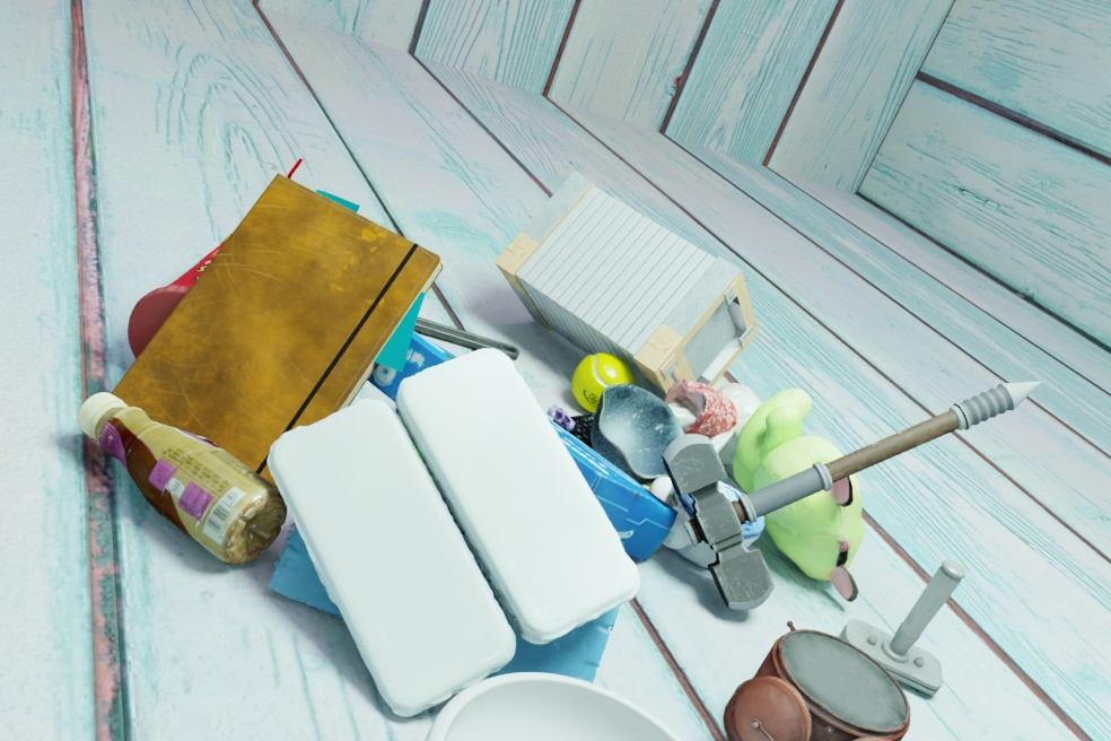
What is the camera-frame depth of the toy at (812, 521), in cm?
99.4
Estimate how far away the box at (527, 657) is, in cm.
72.9
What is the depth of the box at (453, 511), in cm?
68.1
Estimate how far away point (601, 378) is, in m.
1.084
